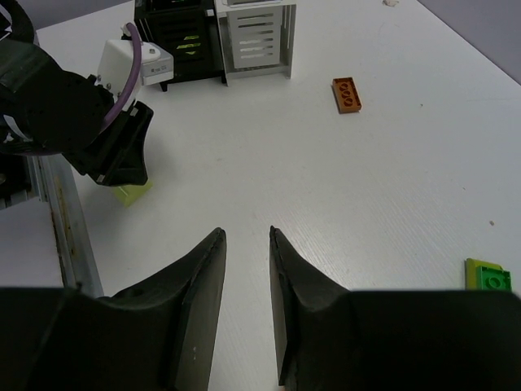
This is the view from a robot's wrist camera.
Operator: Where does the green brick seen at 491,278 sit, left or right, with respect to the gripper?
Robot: right
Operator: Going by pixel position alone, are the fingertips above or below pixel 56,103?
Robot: below
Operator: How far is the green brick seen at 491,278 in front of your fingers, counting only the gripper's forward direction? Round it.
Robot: 7 cm
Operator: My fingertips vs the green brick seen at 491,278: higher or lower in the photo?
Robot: higher
